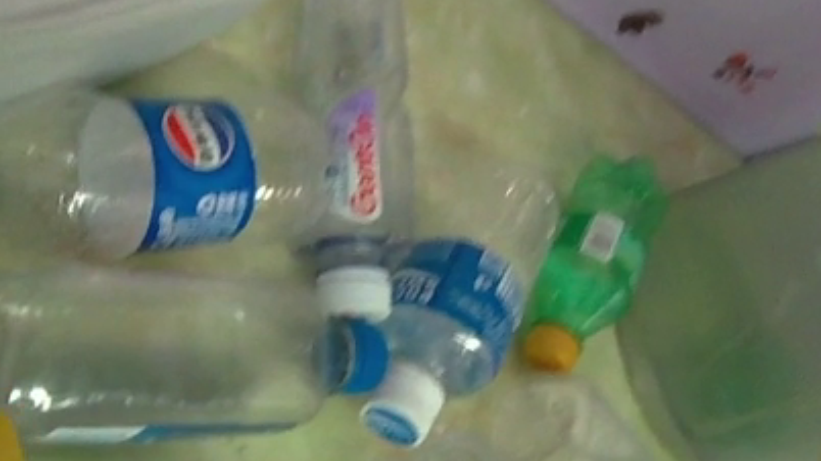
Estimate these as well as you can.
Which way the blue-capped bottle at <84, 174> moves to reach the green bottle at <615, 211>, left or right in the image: right.
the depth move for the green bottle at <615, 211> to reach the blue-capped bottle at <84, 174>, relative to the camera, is closer
